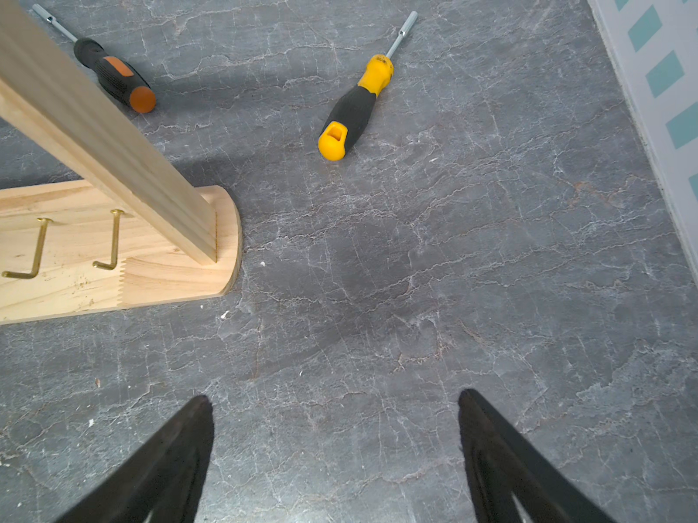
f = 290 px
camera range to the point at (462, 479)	8.3 in
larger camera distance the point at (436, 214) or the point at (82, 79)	The point at (436, 214)
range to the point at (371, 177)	10.7 in
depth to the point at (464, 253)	10.0 in
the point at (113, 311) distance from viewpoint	9.0 in
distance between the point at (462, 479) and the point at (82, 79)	11.6 in
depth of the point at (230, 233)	9.4 in
